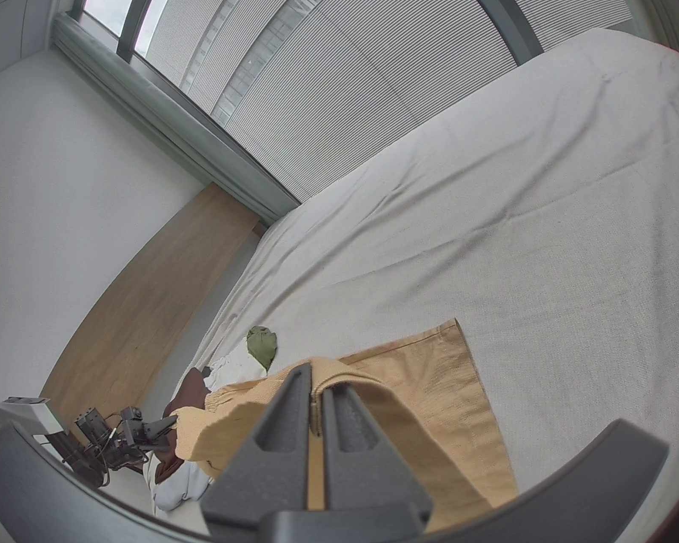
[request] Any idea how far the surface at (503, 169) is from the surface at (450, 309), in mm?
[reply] 269
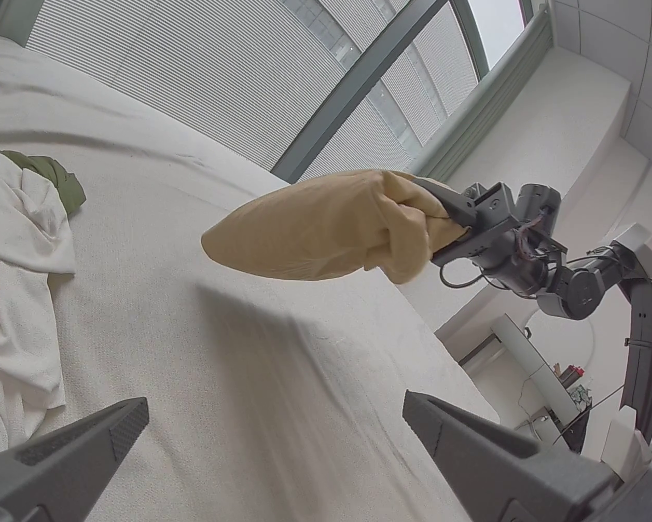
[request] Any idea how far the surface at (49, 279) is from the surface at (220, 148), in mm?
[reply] 969
